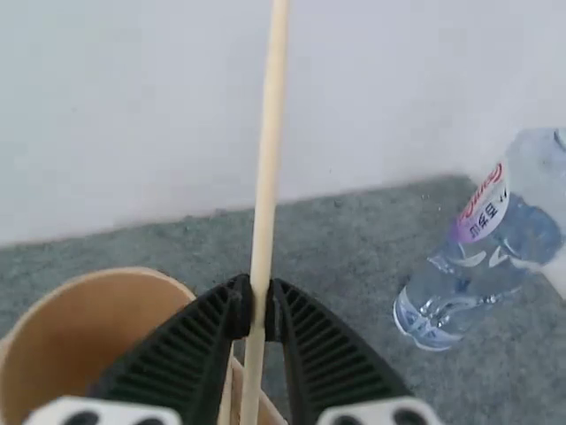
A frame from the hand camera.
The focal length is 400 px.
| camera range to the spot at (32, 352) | 6 in |
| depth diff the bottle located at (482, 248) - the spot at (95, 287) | 3 in |
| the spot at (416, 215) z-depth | 18 in |
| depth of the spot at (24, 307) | 13 in |
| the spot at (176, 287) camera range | 7 in |
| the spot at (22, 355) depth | 6 in |
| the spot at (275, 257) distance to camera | 15 in |
